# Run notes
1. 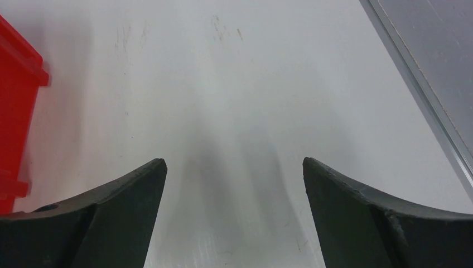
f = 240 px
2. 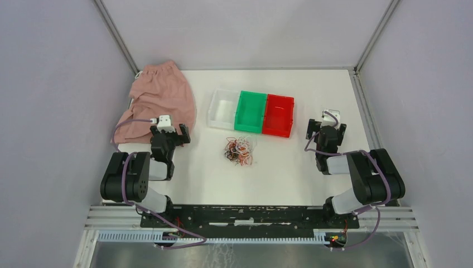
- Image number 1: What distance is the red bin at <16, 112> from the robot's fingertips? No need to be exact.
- 160 millimeters in a straight line.
